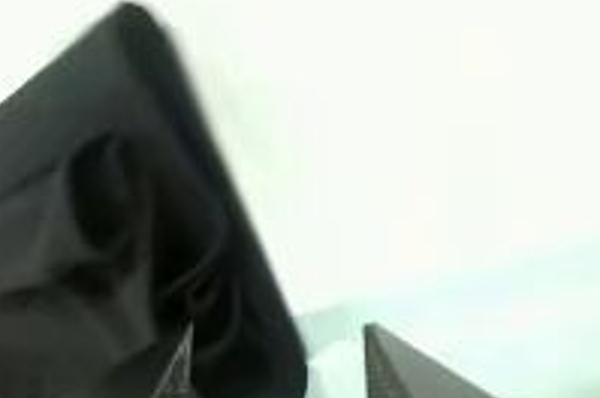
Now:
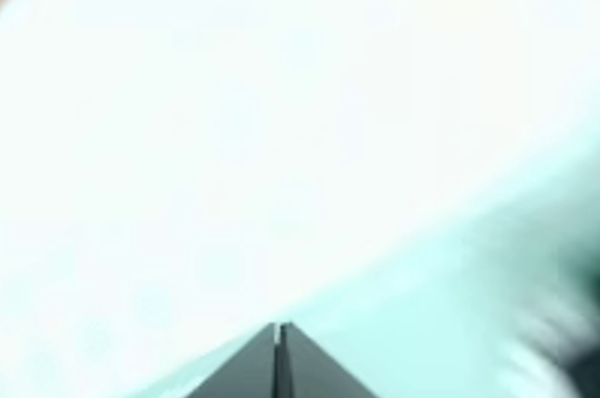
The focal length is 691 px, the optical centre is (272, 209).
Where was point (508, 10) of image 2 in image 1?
out of view
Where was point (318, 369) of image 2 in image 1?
on the gripper
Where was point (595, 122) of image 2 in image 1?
out of view
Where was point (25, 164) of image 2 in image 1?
out of view
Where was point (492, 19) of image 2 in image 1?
out of view
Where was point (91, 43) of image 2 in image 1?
out of view
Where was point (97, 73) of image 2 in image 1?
out of view
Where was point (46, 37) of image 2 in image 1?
out of view
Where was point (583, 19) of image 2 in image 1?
out of view
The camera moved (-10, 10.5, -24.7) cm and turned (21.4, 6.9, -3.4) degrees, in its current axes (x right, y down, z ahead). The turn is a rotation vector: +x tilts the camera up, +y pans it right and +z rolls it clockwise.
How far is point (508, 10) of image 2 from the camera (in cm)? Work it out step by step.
Same point in image 1: out of view, so can't triangulate
Depth ≈ 43.3 cm
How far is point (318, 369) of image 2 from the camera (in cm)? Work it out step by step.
Same point in image 1: it moves with the camera, so can't triangulate
Depth ≈ 15.9 cm
